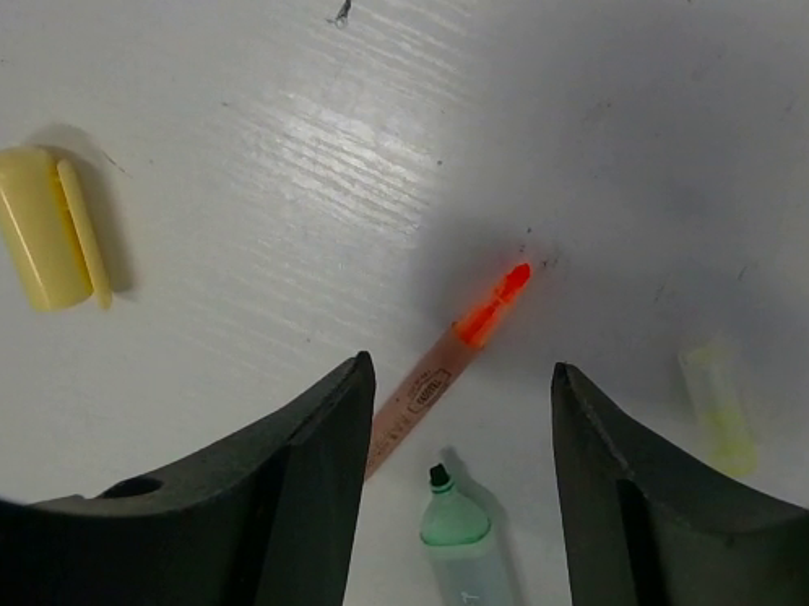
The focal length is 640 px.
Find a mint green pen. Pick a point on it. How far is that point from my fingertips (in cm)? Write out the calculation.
Where the fingertips would meet: at (462, 375), depth ≈ 14.9 cm
Mint green pen: at (476, 593), depth ≈ 21.2 cm
Ahead = object depth − fingertip depth = 21.2 − 14.9 = 6.3 cm
Right of the fingertips ≈ 0.2 cm
Down from the fingertips ≈ 8.1 cm
Straight-line distance = √(ahead² + right² + down²) = √(6.3² + 0.2² + 8.1²) = 10.3 cm
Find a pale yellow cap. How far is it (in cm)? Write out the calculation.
Pixel: (718, 402)
Opposite edges: (697, 417), (741, 405)
Span in pixels = √((741 − 697)² + (417 − 405)²) = 46 px
Actual span ≈ 1.3 cm
Distance from the camera = focal length × actual span ÷ span in pixels = 640 × 1.3 ÷ 46 = 18.1 cm
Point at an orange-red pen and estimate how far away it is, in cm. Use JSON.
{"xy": [445, 363], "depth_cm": 18.1}
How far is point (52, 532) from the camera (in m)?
0.04
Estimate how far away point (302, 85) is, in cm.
15.6
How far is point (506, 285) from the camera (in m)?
0.17
